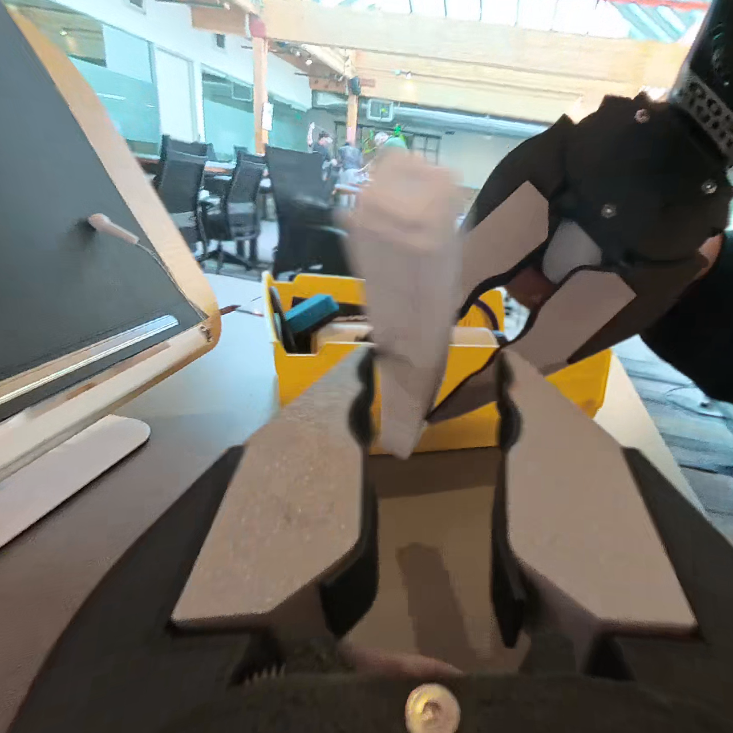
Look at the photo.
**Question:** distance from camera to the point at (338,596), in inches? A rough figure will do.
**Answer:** 3 in.

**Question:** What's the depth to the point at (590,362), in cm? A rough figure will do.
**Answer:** 37 cm.

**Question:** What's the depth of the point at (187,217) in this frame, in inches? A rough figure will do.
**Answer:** 117 in.

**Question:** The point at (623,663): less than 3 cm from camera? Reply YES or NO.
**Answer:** NO.

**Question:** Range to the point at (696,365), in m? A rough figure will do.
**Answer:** 0.27 m.

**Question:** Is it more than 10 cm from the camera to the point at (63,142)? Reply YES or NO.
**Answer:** YES.

